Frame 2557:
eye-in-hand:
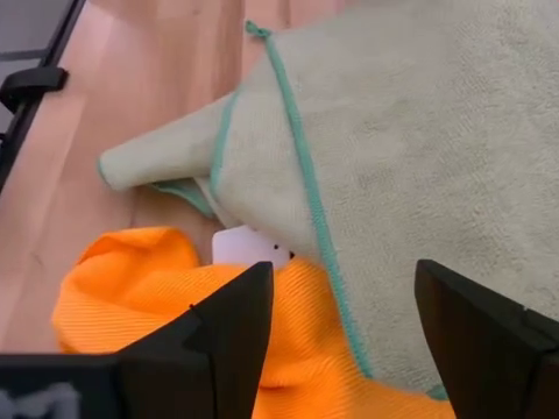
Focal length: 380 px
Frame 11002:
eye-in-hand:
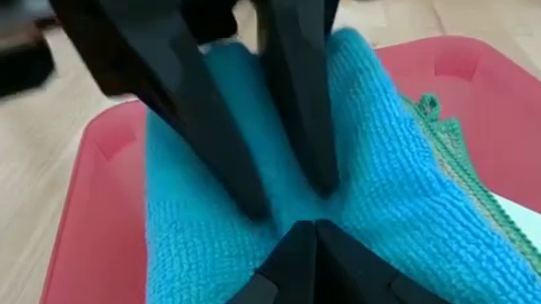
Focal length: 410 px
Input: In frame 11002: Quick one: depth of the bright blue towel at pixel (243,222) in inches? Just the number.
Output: 4.2
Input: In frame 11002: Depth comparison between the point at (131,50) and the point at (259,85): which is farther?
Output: point at (259,85)
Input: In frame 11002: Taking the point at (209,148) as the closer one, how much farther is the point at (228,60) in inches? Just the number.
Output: 1.0
